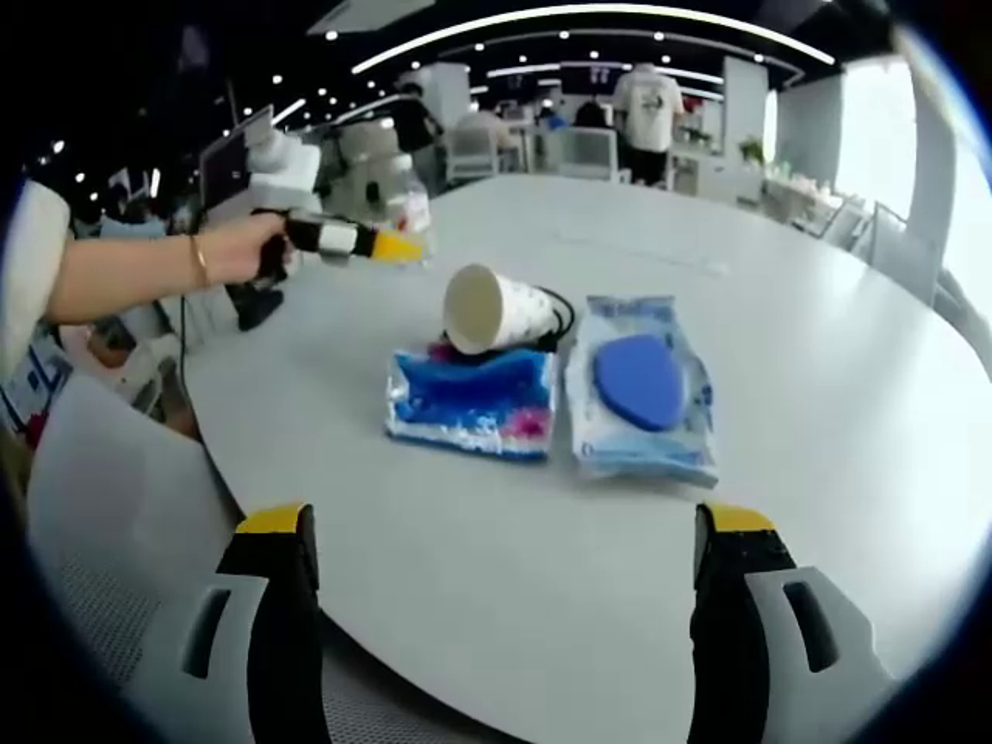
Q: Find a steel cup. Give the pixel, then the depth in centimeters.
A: Not in this picture.
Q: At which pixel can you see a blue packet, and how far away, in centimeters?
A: (x=470, y=402), 25 cm
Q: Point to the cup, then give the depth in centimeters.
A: (x=496, y=309), 24 cm
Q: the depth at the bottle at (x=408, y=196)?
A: 40 cm.
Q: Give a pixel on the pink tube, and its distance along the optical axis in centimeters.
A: Not visible.
